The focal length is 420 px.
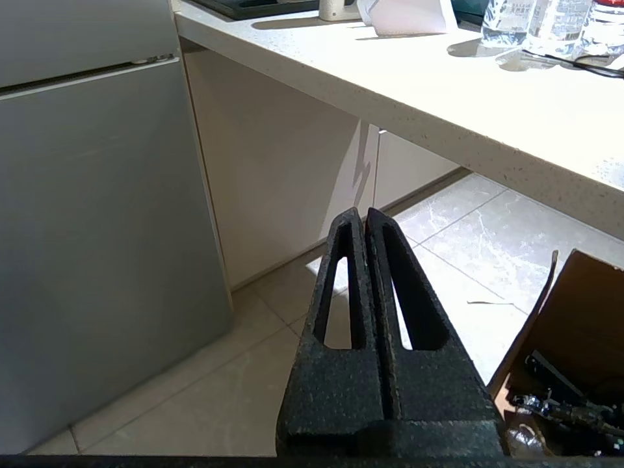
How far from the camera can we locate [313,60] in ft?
1.857

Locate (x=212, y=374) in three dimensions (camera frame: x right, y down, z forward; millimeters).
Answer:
(-267, 379, 1149)

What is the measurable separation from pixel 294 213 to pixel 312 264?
24.6 centimetres

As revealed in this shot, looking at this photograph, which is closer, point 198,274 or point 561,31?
point 561,31

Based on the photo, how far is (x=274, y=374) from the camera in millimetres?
1136

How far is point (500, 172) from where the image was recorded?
38.9 cm

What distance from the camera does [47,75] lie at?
655 mm

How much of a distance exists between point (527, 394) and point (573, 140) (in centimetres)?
83.4

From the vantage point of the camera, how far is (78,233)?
31.97 inches

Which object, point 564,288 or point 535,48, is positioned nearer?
point 535,48

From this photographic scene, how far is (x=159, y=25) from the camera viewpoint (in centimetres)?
71.8

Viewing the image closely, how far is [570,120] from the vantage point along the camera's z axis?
409mm

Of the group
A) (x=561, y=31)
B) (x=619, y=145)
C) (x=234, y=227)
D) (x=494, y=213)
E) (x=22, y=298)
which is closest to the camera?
(x=619, y=145)

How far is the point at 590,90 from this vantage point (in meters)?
0.469

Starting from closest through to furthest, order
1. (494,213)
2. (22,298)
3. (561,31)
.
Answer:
(561,31) → (22,298) → (494,213)

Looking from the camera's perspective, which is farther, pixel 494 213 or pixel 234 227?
pixel 494 213

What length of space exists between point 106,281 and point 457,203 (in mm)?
1350

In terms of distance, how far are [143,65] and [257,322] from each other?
0.786 metres

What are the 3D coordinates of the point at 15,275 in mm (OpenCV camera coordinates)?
(-541, 76, 788)

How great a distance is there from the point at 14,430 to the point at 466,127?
1146 millimetres

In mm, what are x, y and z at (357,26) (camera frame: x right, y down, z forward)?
(77, -346, 700)

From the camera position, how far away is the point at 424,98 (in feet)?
1.506

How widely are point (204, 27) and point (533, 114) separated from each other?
550 millimetres
